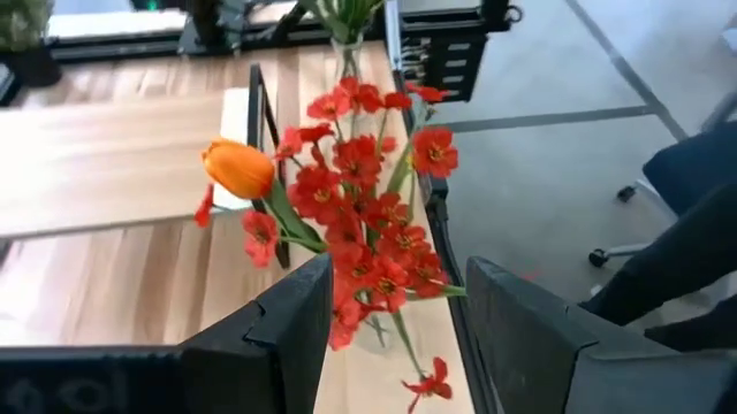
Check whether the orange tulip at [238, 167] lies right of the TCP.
No.

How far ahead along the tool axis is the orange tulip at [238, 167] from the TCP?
11.8cm.

